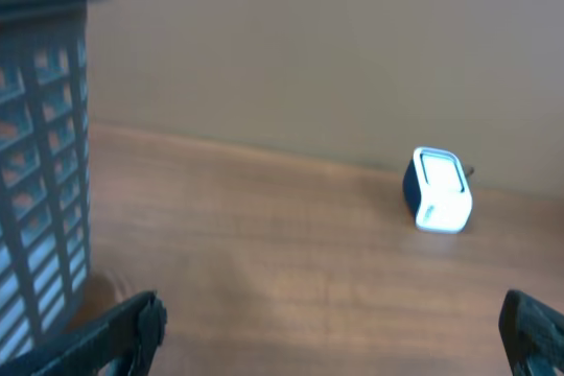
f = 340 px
Should the end effector go left or right so it's aligned with the basket seen at (x=42, y=81)? Answer in JSON. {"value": "left"}
how far up or down should you move the gripper, in its own frame, to line up on the basket seen at (x=42, y=81)? Answer in centimeters. Round it. Answer in JSON. Positive means up. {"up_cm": 4}
From the tips of the fingers, how far forward along the approach axis is the basket seen at (x=42, y=81)? Answer in centimeters. Round it. Answer in JSON. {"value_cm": 12}
